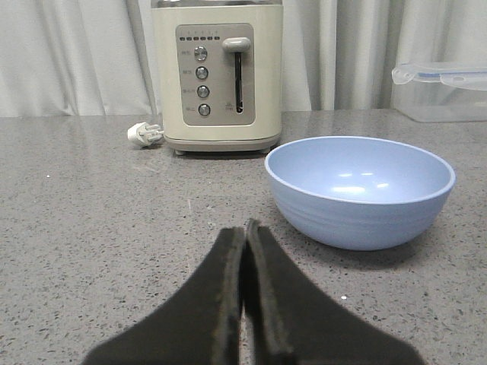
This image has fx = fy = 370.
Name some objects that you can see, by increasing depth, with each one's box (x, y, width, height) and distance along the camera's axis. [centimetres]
1. blue bowl: [265, 136, 190, 114]; 33.1 cm
2. cream toaster: [151, 0, 132, 154]; 40.4 cm
3. white power plug: [127, 122, 37, 25]; 48.6 cm
4. clear plastic container: [392, 62, 95, 60]; 55.9 cm

